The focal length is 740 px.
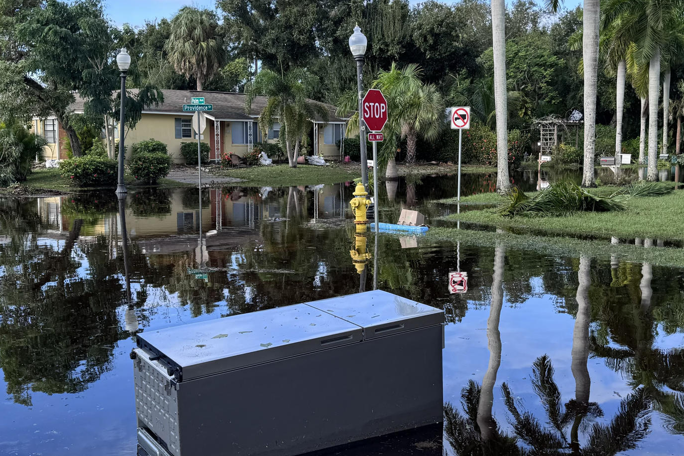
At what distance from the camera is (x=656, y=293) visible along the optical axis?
9403 mm

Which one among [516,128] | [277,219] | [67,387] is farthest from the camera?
[516,128]

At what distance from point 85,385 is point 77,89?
28.0 meters

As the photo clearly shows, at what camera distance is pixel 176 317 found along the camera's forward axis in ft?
27.3

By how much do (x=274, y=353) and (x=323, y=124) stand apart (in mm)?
41701

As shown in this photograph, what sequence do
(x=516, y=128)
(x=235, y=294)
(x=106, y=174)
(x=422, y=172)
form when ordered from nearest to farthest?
(x=235, y=294) → (x=106, y=174) → (x=422, y=172) → (x=516, y=128)

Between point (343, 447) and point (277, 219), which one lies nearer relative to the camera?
point (343, 447)

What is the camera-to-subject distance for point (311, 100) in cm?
4494

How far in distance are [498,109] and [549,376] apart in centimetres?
1655

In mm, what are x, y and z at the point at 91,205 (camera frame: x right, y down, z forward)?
(-7564, -672, 22184)

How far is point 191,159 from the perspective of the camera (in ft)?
132

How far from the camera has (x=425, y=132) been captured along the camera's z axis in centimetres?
3962

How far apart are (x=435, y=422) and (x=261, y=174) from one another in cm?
3080

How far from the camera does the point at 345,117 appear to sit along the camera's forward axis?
46.4 metres

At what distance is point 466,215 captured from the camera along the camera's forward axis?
58.8 ft

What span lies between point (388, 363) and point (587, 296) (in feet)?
16.8

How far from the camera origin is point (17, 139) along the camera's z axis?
28582 mm

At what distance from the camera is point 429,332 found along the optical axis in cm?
508

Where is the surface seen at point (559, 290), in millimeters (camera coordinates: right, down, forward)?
(2813, 809, 9653)

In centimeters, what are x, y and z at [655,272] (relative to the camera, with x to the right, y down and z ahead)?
(450, 64, 1074)

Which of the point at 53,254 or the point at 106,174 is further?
the point at 106,174

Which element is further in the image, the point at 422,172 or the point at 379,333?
the point at 422,172

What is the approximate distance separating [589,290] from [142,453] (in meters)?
6.60
